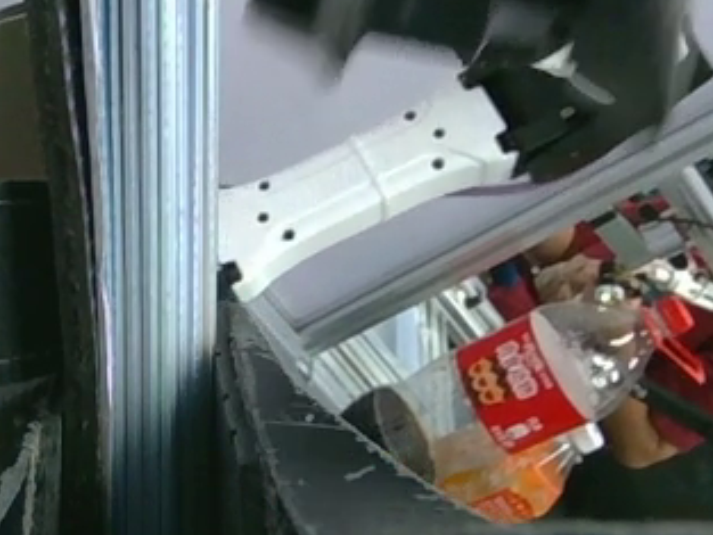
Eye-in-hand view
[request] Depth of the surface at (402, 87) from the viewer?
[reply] 91.3cm
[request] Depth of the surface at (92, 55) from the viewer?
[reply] 10.2cm
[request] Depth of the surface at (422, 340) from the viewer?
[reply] 135.4cm
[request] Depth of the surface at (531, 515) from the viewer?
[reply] 100.1cm
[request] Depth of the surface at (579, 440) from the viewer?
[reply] 98.9cm
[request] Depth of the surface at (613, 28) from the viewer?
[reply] 23.1cm
